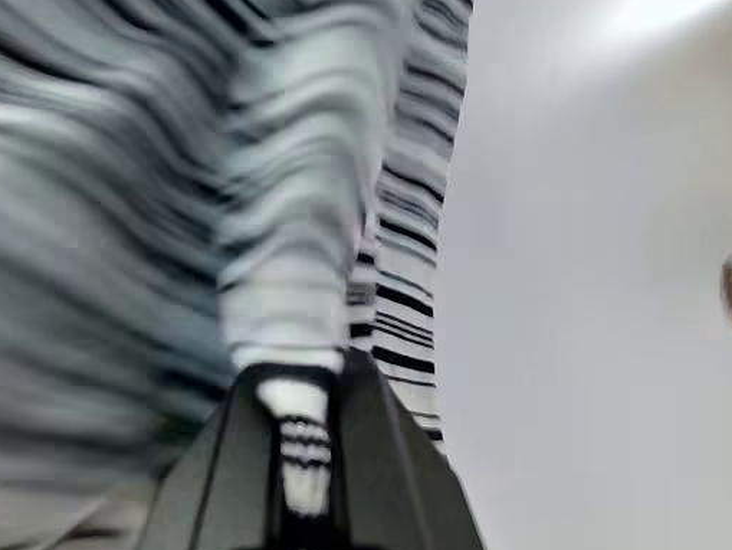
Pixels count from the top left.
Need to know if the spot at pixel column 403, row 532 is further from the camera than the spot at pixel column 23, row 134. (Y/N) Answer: N
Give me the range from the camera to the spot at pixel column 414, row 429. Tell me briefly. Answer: Maybe 6.7 centimeters.
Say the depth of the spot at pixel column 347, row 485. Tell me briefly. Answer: Looks like 5.9 centimeters.
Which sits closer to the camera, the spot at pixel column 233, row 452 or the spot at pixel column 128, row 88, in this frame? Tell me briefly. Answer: The spot at pixel column 233, row 452 sits closer.
